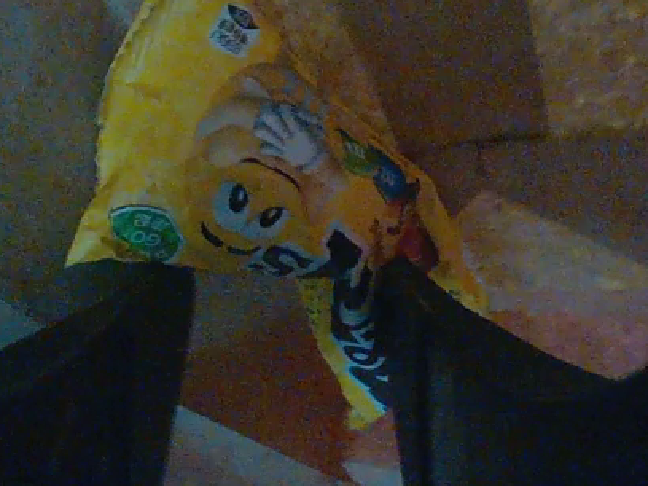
How much distance separates the camera from pixel [172, 150]? No need to be exact. Don't use digits. eleven centimetres
Find a yellow packet and give the pixel. If something is missing from the image, reply "NOT_FOUND". [242, 185]
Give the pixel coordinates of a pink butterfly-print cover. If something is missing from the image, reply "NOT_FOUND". NOT_FOUND
